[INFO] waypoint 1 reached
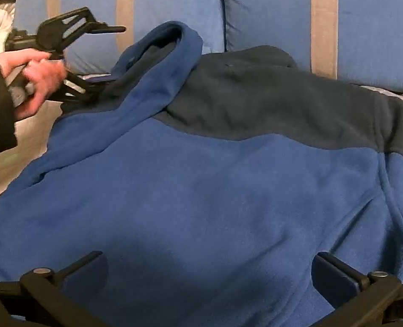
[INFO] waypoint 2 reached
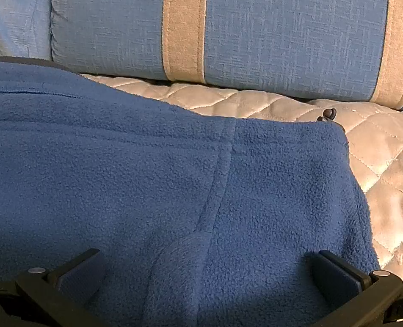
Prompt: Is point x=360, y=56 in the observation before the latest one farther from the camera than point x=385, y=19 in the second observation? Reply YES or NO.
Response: YES.

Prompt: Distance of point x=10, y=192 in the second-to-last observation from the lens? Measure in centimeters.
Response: 36.1 centimetres.

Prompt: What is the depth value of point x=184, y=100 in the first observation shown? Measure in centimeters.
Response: 43.4 centimetres.

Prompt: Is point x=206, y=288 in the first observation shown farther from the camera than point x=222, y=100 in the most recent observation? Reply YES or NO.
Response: NO.

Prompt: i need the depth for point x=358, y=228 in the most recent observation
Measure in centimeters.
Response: 13.3 centimetres.

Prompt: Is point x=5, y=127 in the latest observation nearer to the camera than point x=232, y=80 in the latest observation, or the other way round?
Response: Point x=5, y=127 in the latest observation.

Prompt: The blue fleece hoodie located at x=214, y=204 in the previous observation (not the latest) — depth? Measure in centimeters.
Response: 30.2 centimetres.

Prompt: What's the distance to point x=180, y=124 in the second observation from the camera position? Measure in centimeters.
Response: 17.4 centimetres.

